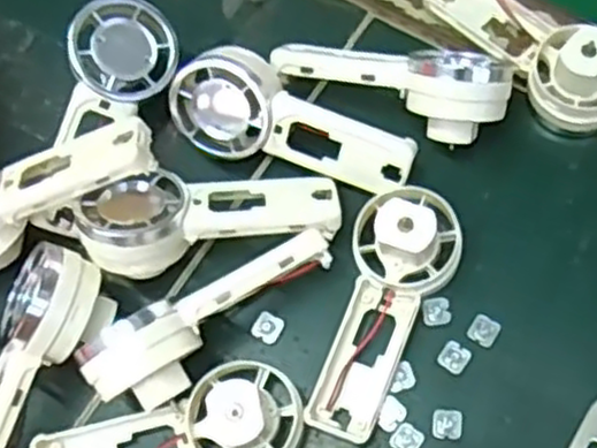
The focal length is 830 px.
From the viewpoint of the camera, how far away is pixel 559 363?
0.29 metres

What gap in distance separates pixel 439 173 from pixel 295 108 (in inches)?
2.39

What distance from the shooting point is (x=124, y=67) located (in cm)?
32.7

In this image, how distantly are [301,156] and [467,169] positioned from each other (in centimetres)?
6.4

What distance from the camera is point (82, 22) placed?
0.32m

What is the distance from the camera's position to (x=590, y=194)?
1.019 feet

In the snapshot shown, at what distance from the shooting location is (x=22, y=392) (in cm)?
29.0

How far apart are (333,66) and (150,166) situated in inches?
3.10

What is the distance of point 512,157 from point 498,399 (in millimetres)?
95

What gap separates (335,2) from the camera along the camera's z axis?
357mm

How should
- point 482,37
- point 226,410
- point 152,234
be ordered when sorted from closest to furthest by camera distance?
1. point 226,410
2. point 152,234
3. point 482,37

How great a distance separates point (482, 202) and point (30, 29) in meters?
0.20

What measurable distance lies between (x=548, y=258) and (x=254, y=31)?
156mm

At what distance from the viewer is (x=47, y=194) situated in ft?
0.99

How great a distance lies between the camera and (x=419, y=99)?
12.26 inches

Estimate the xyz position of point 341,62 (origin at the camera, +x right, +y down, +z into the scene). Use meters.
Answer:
(0.017, -0.062, 0.320)

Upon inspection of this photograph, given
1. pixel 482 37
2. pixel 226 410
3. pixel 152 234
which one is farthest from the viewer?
pixel 482 37

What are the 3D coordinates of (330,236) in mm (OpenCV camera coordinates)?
(12, 5, 307)

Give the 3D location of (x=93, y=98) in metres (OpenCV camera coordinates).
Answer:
(-0.077, -0.047, 0.326)

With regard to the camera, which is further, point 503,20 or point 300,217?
point 503,20

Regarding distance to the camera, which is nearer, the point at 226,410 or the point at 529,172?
the point at 226,410

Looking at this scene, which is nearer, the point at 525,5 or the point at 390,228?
the point at 390,228

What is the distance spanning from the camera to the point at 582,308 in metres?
0.30
